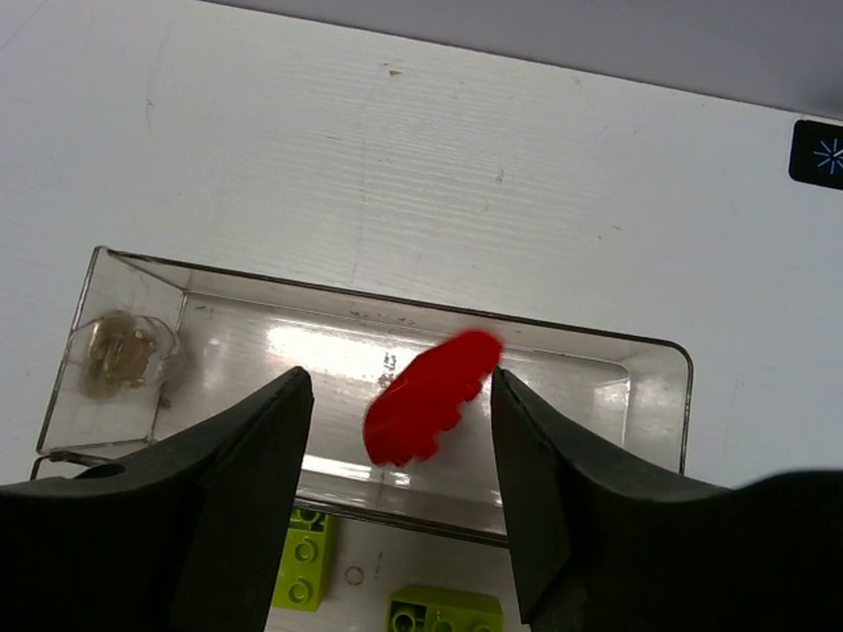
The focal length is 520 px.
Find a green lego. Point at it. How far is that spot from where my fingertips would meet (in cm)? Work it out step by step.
Where the fingertips would meet: at (400, 381), depth: about 14.9 cm
Green lego: at (419, 608), depth: about 21.3 cm
Forward = object depth - fingertip depth = 21.3 - 14.9 = 6.4 cm
Right of the fingertips: about 0.5 cm
Down from the fingertips: about 10.2 cm
Straight-line distance = sqrt(forward^2 + right^2 + down^2) = sqrt(6.4^2 + 0.5^2 + 10.2^2) = 12.1 cm
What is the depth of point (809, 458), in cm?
23.3
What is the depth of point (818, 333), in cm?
24.2
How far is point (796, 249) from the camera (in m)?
0.249
